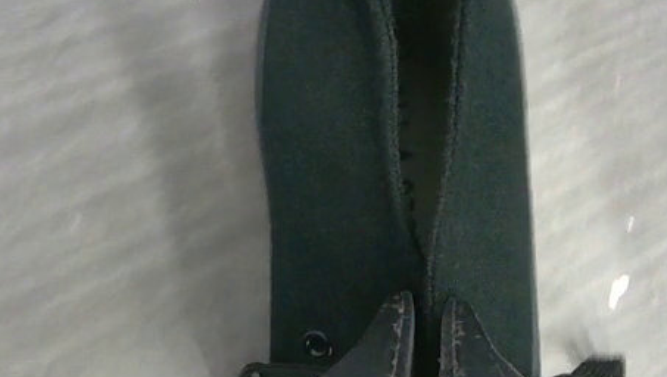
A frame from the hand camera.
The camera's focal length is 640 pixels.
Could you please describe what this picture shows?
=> A dark greenish, fabric-like item with a long opening down its middle lies on a pale surface, with two worn, dark gripper tips at the bottom edge.
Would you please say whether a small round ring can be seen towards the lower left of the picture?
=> Yes, a small round ring can be seen there.
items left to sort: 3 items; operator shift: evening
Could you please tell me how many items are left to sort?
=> There are 3 items left to sort.
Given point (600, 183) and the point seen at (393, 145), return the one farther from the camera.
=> Point (600, 183).
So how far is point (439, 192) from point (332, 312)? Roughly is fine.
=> Approx. 4 cm.
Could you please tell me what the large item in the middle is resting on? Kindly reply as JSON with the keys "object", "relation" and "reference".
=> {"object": "large dark item", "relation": "on", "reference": "pale surface"}
